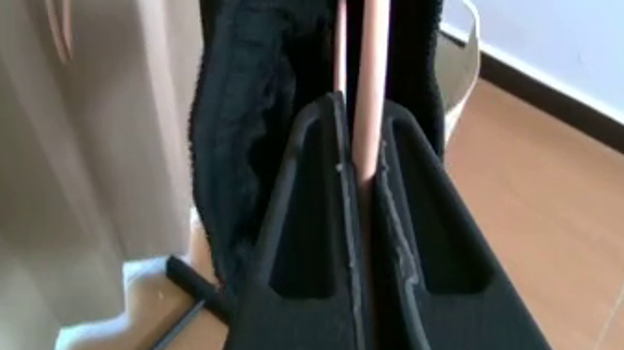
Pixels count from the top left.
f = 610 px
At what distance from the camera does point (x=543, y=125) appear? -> Approx. 1630 mm
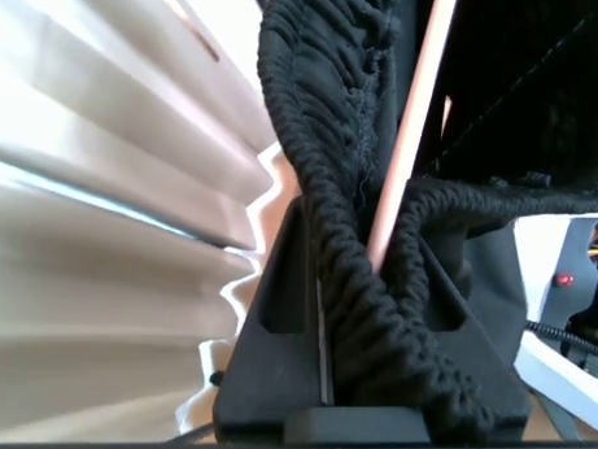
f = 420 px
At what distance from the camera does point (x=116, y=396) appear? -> Approx. 922 mm
